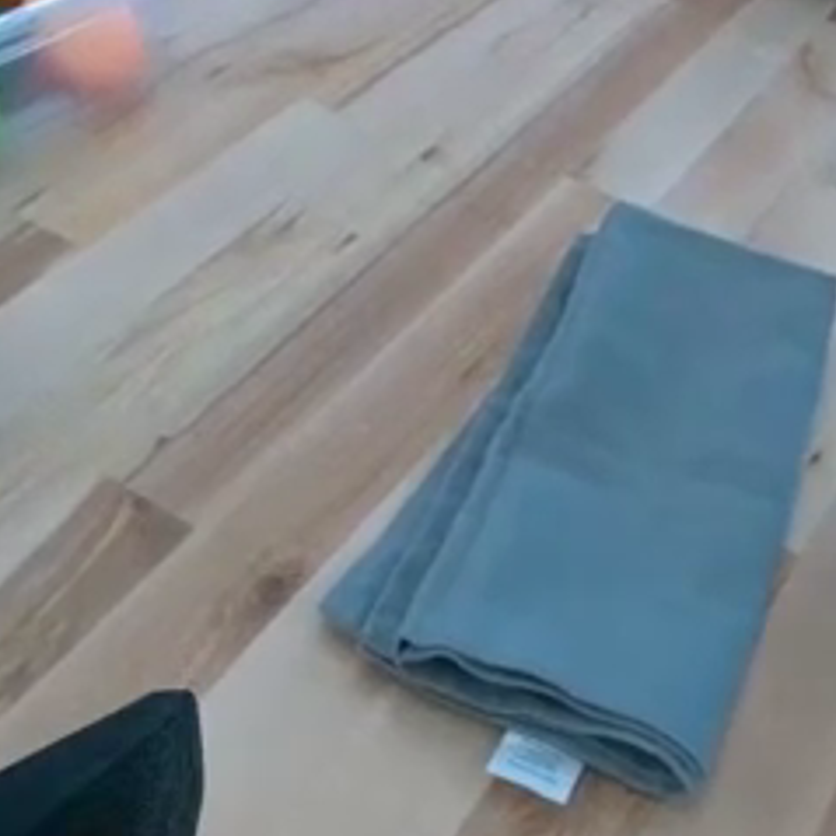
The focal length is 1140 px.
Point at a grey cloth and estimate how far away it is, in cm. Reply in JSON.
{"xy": [554, 596], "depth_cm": 35.7}
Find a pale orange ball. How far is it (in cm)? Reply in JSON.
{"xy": [96, 54], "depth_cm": 50.1}
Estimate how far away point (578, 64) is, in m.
0.596
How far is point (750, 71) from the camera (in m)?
0.609
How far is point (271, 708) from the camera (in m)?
0.347
